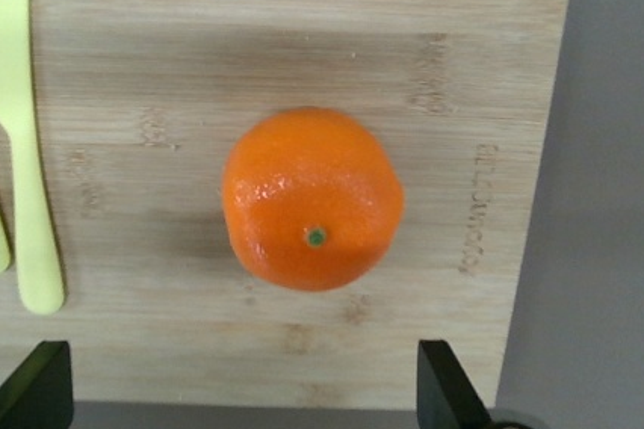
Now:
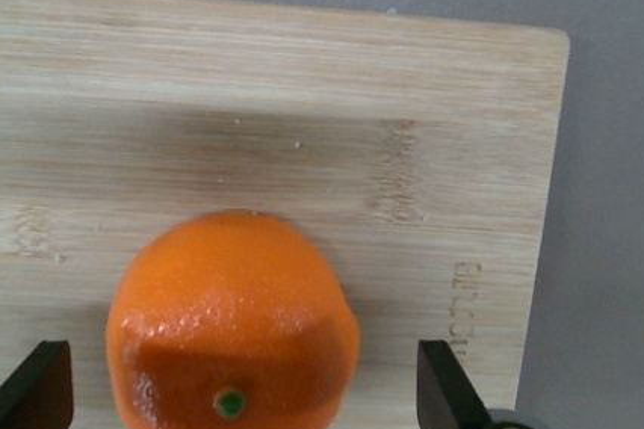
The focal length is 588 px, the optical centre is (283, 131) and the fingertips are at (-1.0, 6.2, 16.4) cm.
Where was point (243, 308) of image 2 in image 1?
[322, 172]
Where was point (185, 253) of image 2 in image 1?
[277, 136]
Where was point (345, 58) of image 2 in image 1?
out of view
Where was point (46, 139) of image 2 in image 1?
[160, 57]
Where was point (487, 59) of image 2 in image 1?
out of view
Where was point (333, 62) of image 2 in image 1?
out of view
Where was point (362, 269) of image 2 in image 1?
[404, 151]
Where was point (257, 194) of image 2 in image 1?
[323, 94]
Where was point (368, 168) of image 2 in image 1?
[409, 72]
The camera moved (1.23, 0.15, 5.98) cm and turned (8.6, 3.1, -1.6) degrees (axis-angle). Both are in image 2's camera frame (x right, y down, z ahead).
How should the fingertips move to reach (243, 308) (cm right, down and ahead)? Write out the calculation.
In image 1: (322, 172)
Lens distortion: small
Without the rotation = (322, 172) rotated by (-8.6, -3.1, 1.6) degrees = (288, 263)
Parallax in x = 288 - 243 = 45 px
Pixels from centre = 288 - 283 = 5 px
Depth = (focal length * move right - pixels from centre * move ahead) / parallax = (588 * 1.23 - 5 * 5.98) / 45 = (723.24 - 29.9) / 45 = 693.34 / 45 = 15.4 cm
Right of the camera = (x - centre x) * depth / focal length = (243 - 283) * 15.4 / 588 = -1.0 cm
Down from the camera = (y - centre y) * depth / focal length = (308 - 131) * 15.4 / 588 = 4.6 cm
From the fingertips = (right, down, depth) - fingertips = (-1.0, 4.6, 15.4) - (-1.0, 6.2, 16.4) = (0.0, -1.6, -1.0) cm
Is that point where the fingertips would close? maybe
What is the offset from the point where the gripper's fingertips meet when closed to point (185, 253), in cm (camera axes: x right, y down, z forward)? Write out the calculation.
In image 1: (277, 136)
Lens distortion: small
Without the rotation = (277, 136) rotated by (-8.6, -3.1, 1.6) degrees = (243, 225)
Parallax in x = 243 - 185 = 58 px
Pixels from centre = 243 - 283 = -40 px
Depth = (focal length * move right - pixels from centre * move ahead) / parallax = (588 * 1.23 - (-40) * 5.98) / 58 = (723.24 - (-239.2)) / 58 = 962.44 / 58 = 16.6 cm
Right of the camera = (x - centre x) * depth / focal length = (185 - 283) * 16.6 / 588 = -2.8 cm
Down from the camera = (y - centre y) * depth / focal length = (253 - 131) * 16.6 / 588 = 3.4 cm
From the fingertips = (right, down, depth) - fingertips = (-2.8, 3.4, 16.6) - (-1.0, 6.2, 16.4) = (-1.8, -2.8, 0.2) cm
Is that point where the fingertips would close? no
